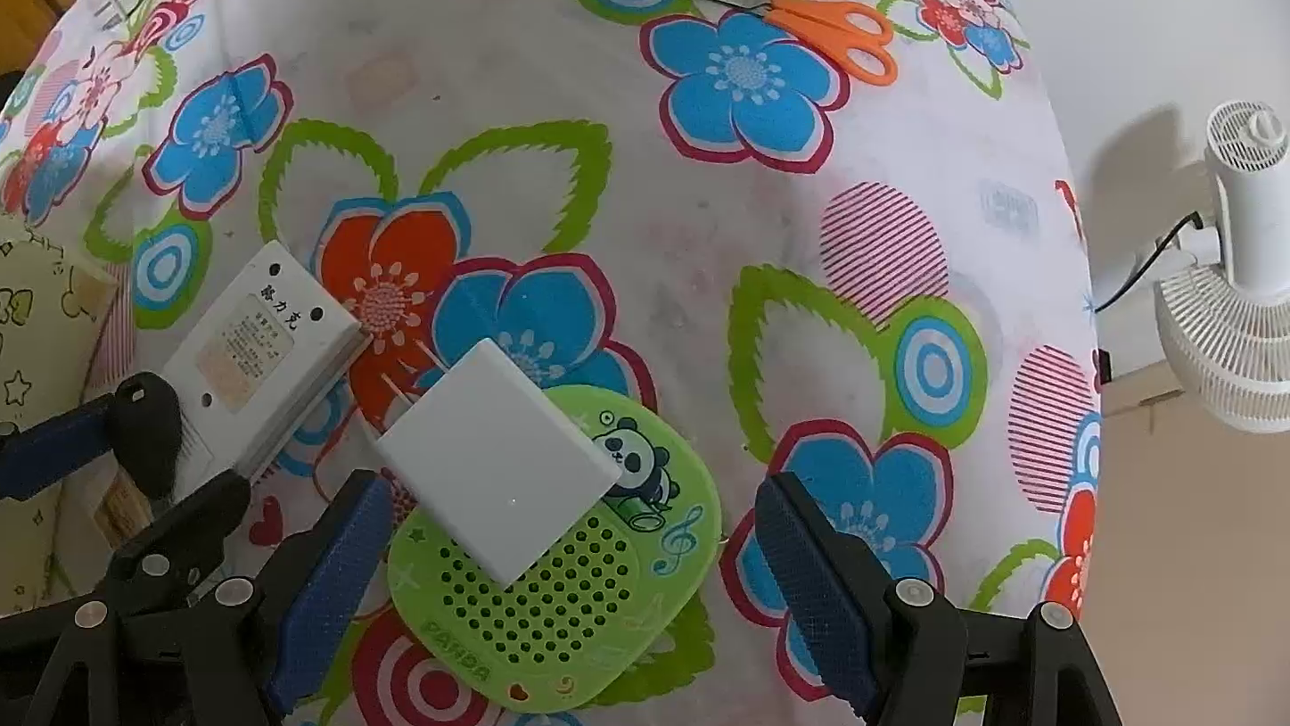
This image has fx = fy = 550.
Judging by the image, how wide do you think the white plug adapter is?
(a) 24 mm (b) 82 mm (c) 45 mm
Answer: c
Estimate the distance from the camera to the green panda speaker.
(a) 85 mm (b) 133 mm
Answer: b
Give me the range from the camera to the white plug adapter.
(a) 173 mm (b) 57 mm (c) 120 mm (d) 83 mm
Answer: c
